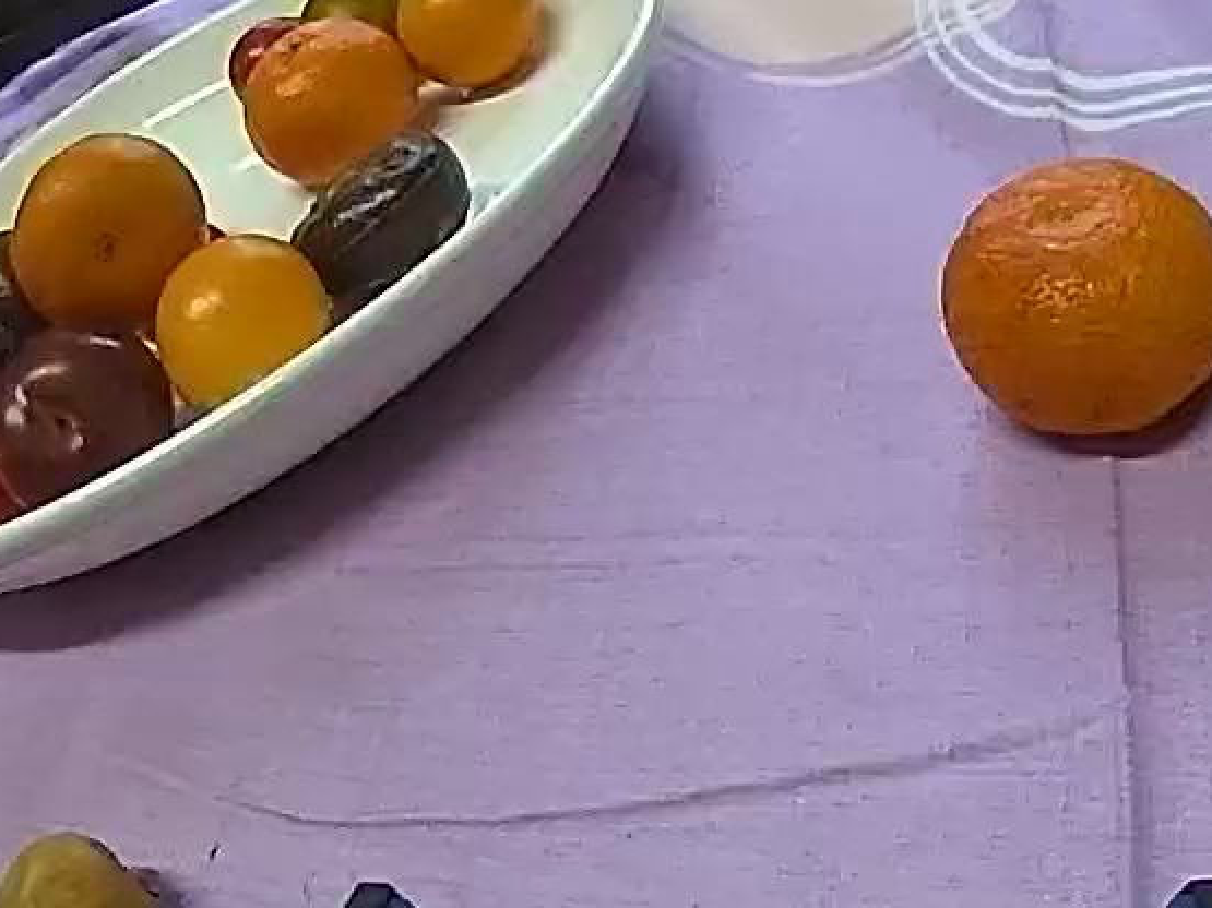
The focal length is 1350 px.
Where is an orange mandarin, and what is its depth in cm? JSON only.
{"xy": [1086, 300], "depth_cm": 18.3}
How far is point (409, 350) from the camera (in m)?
0.233
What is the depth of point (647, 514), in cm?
22.0
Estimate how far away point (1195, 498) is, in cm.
18.7
